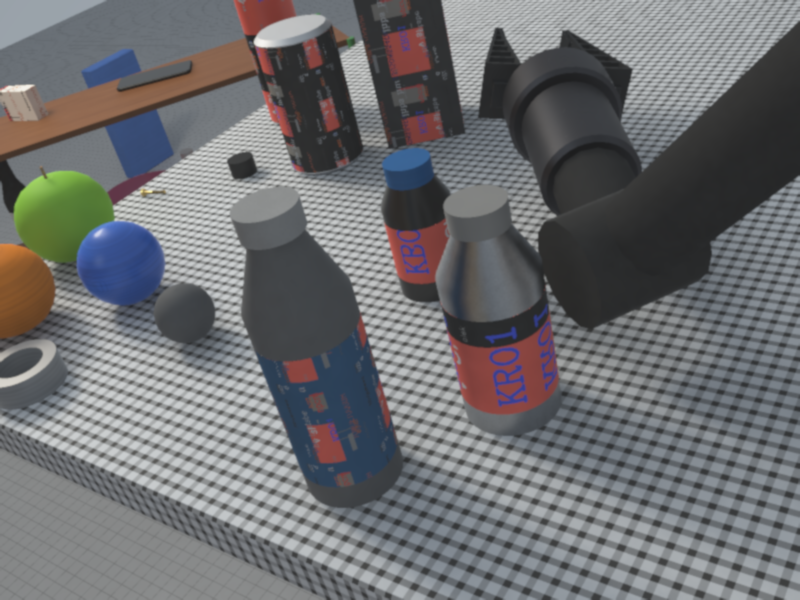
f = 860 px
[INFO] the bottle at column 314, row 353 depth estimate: 37.3 centimeters
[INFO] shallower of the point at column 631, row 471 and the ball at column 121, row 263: The point at column 631, row 471
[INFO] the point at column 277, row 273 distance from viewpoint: 36.0 centimeters
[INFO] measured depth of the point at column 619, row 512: 38.9 centimeters
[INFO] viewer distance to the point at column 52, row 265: 72.1 centimeters
